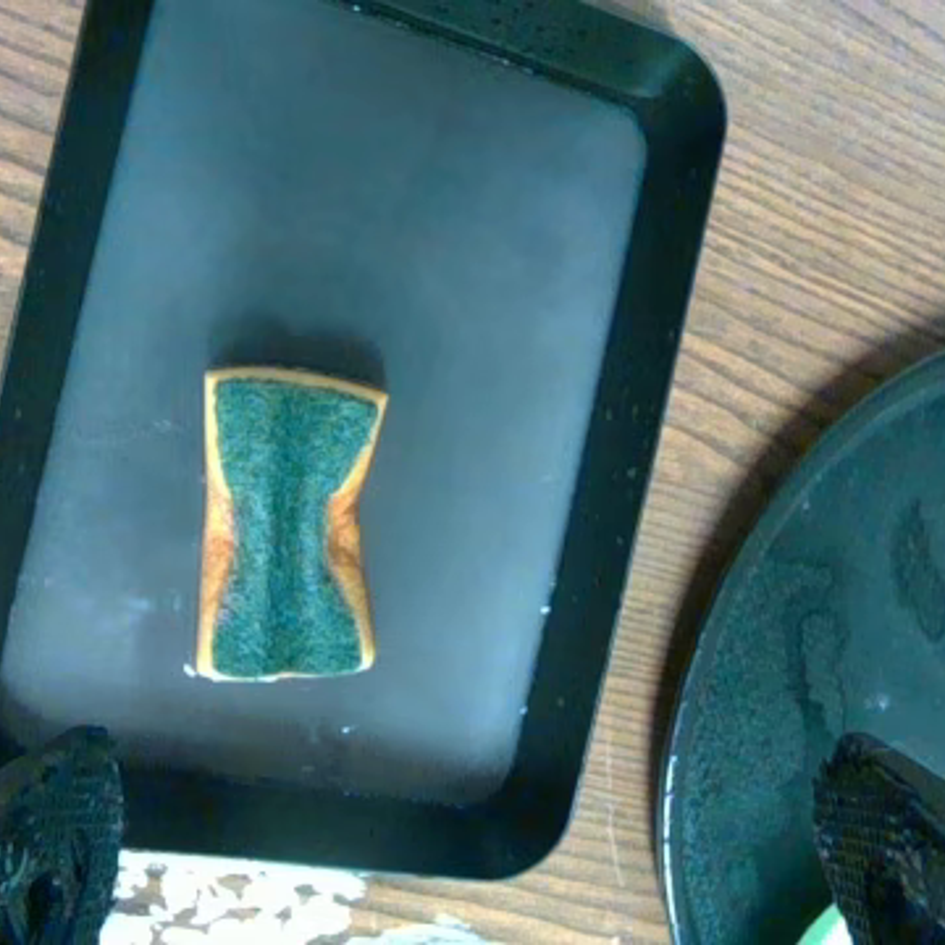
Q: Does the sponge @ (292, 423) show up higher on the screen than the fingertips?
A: Yes.
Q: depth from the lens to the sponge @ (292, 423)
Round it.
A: 0.25m.
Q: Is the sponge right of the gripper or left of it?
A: Left.
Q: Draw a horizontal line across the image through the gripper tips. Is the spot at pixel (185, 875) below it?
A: Yes.
